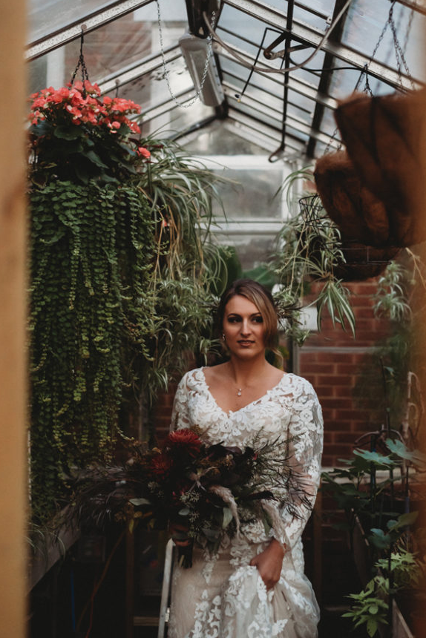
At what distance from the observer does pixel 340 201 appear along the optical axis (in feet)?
6.09

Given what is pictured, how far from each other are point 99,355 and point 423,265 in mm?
1879

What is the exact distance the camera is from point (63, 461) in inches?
101

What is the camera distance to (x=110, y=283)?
2420mm

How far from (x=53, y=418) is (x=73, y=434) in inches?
5.0

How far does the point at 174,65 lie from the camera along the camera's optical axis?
3.73 metres

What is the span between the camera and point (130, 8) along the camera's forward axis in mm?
2947

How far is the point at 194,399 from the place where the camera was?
2.66 metres

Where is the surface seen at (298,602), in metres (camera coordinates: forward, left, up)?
(2.41, -0.29, -0.97)

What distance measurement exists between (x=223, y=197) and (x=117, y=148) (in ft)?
6.34

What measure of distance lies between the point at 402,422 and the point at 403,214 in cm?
277

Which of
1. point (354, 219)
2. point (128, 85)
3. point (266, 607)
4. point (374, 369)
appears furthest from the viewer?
point (374, 369)

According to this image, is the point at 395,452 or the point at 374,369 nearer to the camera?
the point at 395,452

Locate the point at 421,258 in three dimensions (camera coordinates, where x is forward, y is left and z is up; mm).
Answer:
(3584, -1073, 312)

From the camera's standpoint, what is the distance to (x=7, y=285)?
0.90 metres

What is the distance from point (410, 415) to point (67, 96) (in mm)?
2618

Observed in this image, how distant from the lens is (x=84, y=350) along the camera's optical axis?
7.69 feet

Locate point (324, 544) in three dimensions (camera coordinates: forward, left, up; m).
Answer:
(4.43, -0.70, -1.42)

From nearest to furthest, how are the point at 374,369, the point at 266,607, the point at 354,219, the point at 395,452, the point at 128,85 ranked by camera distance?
1. the point at 354,219
2. the point at 266,607
3. the point at 395,452
4. the point at 128,85
5. the point at 374,369

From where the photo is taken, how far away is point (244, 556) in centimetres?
239

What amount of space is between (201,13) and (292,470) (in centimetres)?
145

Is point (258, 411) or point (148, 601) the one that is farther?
point (148, 601)

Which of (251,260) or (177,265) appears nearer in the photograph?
(177,265)
